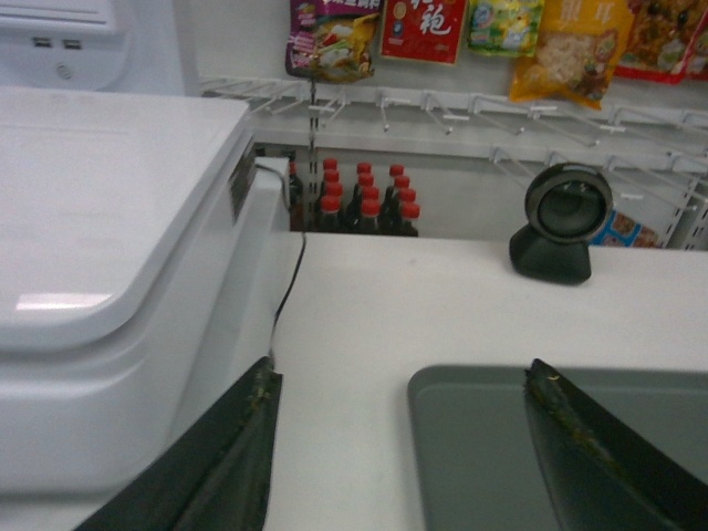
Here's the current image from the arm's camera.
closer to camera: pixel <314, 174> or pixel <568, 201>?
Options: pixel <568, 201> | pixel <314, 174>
pixel <568, 201>
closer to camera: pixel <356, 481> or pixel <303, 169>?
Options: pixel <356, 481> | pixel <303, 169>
pixel <356, 481>
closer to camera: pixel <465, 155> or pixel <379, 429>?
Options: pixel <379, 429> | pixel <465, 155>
pixel <379, 429>
